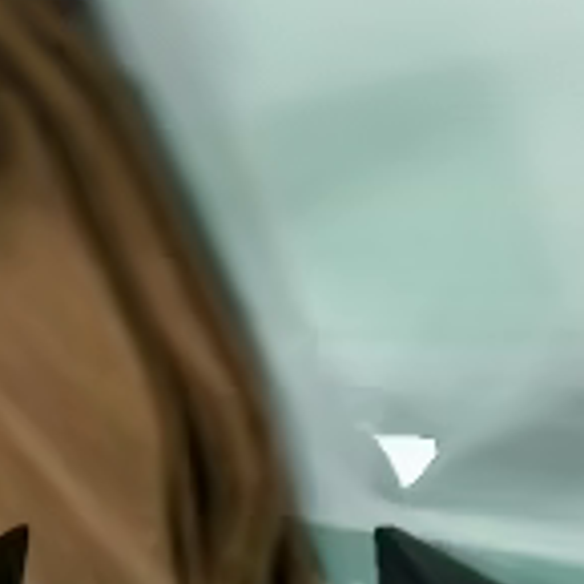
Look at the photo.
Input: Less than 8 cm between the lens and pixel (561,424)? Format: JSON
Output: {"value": false}
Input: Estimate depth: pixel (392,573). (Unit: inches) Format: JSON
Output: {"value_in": 7.2}
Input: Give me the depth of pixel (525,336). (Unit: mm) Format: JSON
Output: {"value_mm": 157}
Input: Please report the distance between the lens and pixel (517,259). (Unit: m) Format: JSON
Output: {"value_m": 0.150}
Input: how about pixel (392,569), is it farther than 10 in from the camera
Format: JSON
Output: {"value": false}
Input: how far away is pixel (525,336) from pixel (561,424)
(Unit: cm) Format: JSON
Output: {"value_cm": 1.8}
